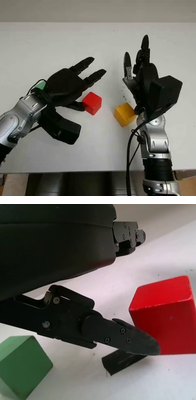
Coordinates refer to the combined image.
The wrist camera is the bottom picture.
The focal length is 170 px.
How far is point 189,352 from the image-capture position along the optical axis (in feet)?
0.406

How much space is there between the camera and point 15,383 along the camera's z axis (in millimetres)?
148

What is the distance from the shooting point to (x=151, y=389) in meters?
0.114

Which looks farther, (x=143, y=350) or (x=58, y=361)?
(x=58, y=361)

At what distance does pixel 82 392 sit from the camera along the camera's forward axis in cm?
14.1

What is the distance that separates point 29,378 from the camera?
0.520ft

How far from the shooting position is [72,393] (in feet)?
0.474

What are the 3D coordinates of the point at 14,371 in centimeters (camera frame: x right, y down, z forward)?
(-7.3, 6.0, 14.6)

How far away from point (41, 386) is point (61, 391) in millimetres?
28

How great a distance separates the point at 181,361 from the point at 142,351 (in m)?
0.039

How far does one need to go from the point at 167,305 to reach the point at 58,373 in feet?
0.417

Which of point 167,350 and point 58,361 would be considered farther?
point 58,361

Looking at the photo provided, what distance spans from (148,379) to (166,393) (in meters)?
0.017

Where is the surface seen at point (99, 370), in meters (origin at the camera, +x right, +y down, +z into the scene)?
(0.002, 0.062, 0.151)

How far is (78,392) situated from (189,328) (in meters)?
0.103

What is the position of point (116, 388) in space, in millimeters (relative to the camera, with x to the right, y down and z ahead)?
(14, 66, 127)

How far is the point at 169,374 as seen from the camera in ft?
0.389

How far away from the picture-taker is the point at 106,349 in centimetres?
16.9

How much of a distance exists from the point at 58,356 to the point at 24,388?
4.8cm

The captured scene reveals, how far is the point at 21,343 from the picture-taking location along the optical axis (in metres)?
0.152
